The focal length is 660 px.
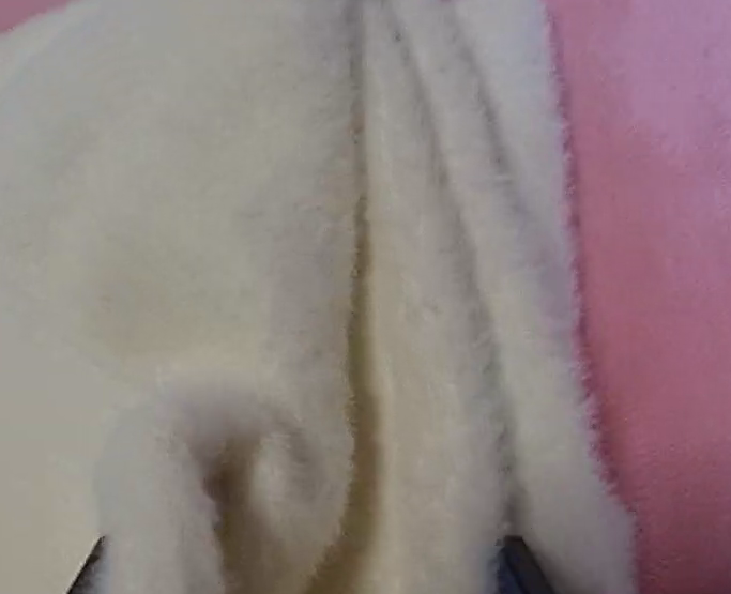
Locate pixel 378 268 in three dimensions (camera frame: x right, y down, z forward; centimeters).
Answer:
(0.3, -0.6, 14.0)

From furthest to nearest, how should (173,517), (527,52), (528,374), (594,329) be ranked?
(527,52) > (594,329) > (528,374) > (173,517)

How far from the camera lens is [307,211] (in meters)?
0.142

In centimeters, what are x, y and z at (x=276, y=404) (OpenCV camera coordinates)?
(-1.7, 2.1, 12.5)

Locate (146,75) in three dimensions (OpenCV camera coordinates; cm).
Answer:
(-5.8, -6.2, 16.6)

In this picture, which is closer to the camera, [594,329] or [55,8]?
[594,329]

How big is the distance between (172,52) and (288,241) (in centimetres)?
7.0

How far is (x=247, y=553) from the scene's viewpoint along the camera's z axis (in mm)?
111

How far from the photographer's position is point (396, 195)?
145 mm

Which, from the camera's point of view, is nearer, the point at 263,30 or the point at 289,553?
the point at 289,553

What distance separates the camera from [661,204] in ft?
0.510

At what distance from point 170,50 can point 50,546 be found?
13.5 centimetres

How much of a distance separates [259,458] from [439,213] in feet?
0.216

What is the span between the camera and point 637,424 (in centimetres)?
14.5

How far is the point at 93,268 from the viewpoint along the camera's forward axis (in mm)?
156

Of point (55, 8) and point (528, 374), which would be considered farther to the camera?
point (55, 8)

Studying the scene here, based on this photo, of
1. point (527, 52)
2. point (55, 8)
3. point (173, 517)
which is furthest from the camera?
point (55, 8)

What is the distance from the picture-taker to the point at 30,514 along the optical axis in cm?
14.6

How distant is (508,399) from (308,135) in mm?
74

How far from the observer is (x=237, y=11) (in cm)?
16.1

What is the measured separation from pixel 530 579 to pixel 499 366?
47 millimetres

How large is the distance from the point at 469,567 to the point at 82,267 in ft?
0.387

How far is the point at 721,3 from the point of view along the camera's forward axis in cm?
16.1
